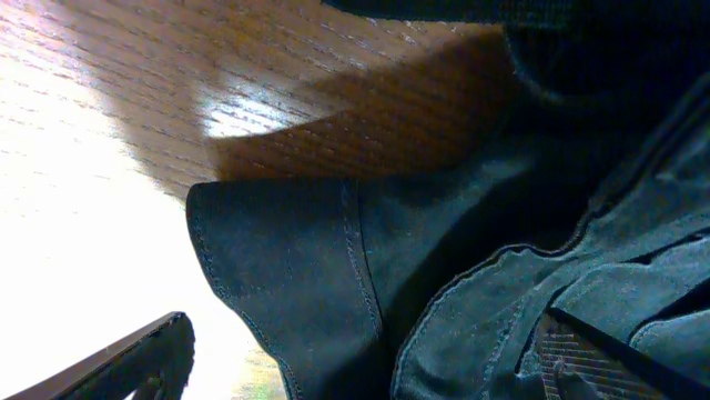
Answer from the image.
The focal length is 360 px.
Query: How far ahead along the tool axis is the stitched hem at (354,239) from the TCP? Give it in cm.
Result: 1.2 centimeters
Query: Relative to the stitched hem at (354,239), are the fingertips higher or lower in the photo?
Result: lower
